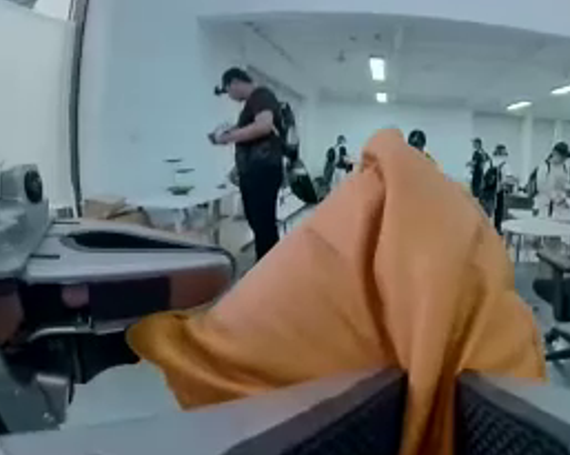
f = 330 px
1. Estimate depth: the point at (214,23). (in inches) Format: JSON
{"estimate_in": 131.6}
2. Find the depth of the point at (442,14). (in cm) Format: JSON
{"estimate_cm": 246.3}
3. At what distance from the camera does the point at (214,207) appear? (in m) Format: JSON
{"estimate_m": 3.260}
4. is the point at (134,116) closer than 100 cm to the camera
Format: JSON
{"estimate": false}
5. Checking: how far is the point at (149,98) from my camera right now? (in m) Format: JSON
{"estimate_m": 2.781}
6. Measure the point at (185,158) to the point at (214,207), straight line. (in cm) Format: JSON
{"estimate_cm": 56.5}
